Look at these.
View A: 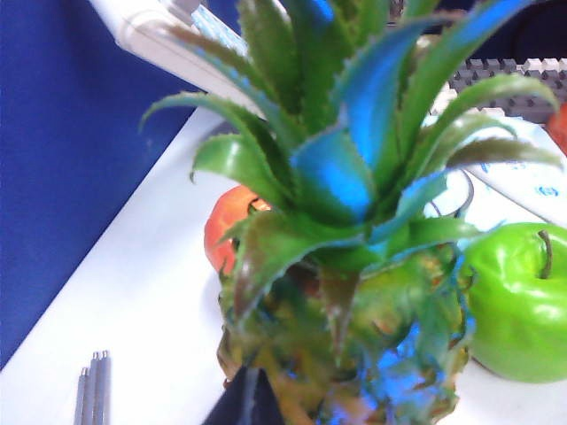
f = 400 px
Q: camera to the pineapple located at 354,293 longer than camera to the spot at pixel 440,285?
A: no
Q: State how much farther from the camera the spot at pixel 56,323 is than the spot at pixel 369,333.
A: 14.4 cm
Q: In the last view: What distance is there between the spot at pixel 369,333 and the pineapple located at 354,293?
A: 2.0 cm
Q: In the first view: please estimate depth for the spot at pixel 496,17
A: 8.6 cm
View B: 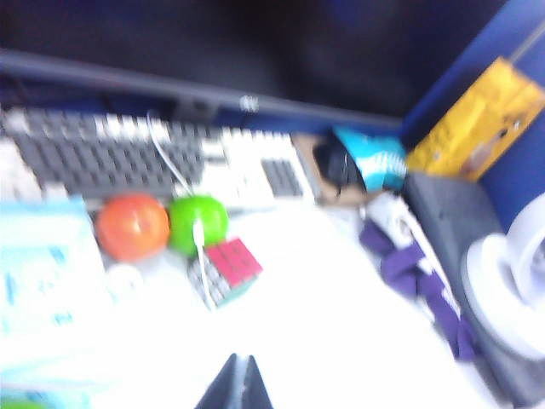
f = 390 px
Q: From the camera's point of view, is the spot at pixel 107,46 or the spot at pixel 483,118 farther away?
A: the spot at pixel 483,118
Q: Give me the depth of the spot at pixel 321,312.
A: 52.5 cm
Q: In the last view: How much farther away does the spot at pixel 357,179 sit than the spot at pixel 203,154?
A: 19.0 cm
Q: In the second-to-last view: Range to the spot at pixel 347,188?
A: 10.2 cm
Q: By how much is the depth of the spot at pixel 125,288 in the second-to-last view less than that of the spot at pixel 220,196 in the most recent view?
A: 26.0 cm
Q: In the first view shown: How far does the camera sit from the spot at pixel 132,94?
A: 36.6 cm
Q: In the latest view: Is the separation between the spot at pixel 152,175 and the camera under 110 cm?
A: yes
